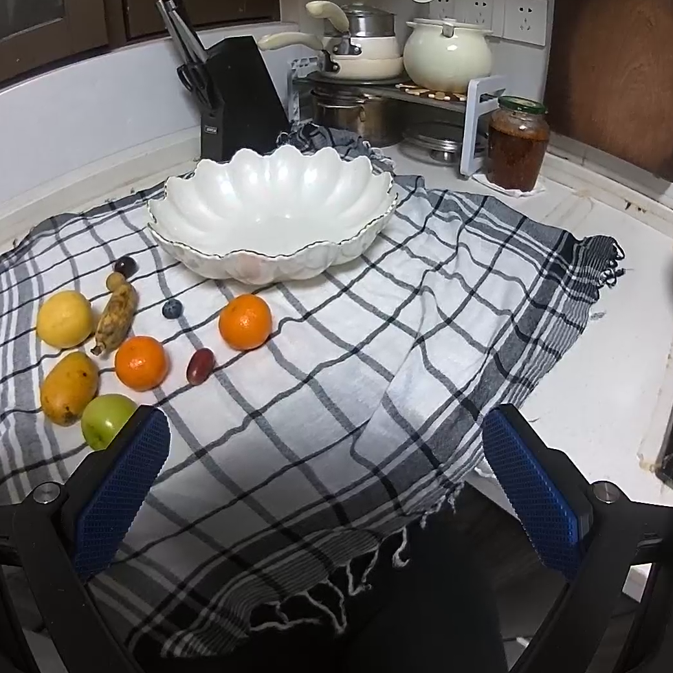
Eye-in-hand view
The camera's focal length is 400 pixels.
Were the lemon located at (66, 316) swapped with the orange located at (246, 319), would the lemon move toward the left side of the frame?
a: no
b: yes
a
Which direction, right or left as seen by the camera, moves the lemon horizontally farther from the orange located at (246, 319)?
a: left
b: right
a
